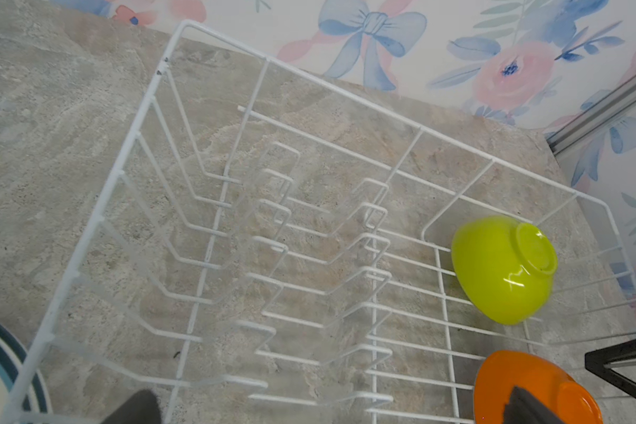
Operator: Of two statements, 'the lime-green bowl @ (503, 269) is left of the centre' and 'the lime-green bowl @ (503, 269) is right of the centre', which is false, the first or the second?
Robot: the first
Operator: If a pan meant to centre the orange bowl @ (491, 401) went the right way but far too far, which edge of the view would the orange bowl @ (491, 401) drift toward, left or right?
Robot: left
